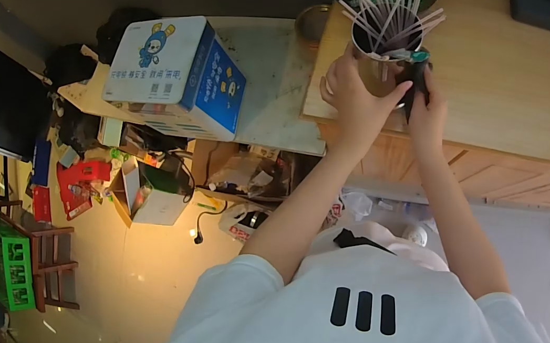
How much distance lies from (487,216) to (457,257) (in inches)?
51.66

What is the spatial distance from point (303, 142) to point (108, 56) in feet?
2.812

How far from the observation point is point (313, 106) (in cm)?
55.7

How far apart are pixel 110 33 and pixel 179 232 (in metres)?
1.082

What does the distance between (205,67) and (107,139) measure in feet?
3.859

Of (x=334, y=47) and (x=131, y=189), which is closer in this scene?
(x=334, y=47)

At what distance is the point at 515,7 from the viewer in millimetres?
458

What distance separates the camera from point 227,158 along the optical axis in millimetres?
1530

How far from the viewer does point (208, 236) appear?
5.373 ft

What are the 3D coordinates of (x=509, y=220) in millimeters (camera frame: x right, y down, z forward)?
(1172, 292, 1320)

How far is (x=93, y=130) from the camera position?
5.682 feet

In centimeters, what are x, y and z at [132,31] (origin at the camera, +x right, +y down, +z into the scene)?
(-38.5, -32.6, 70.8)

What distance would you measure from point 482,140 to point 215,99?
0.590 meters

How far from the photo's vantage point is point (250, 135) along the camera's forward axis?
0.885 m

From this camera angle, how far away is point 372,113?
1.378 feet

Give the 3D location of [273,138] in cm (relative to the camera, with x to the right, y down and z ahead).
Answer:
(-0.4, -8.8, 86.7)

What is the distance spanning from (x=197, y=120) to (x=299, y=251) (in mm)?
429

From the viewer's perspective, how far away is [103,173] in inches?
78.03

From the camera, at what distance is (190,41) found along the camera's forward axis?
643mm
